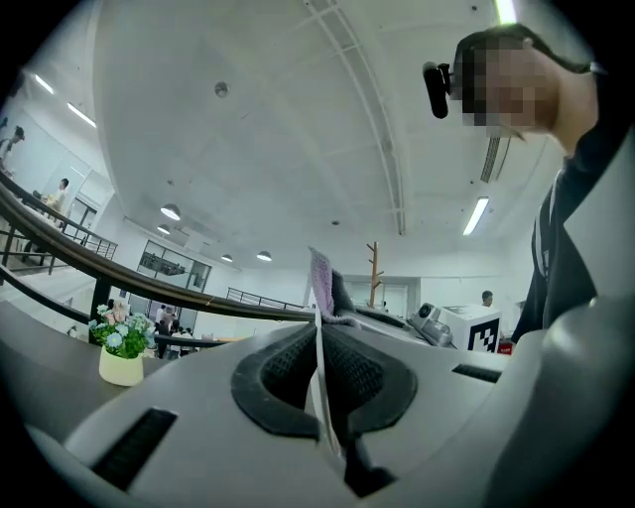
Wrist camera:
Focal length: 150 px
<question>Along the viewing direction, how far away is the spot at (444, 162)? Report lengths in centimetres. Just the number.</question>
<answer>192.2</answer>
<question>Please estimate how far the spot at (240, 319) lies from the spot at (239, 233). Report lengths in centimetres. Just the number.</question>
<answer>375.7</answer>
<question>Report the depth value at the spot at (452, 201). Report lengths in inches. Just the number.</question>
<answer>101.9</answer>
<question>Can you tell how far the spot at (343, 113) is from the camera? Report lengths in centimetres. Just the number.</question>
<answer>177.5</answer>
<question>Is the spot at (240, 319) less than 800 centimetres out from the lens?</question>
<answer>Yes</answer>
